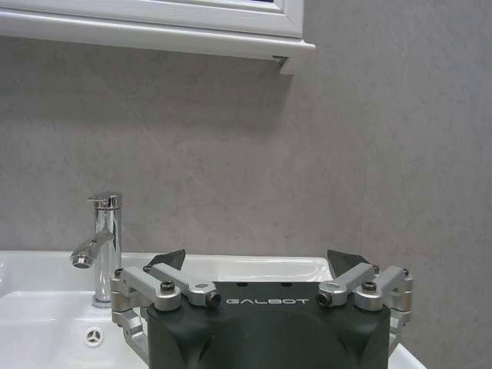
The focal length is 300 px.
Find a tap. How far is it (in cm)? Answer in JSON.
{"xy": [94, 253], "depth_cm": 40.6}
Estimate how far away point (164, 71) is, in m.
0.554
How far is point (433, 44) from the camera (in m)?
0.606
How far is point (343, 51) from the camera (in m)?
0.587
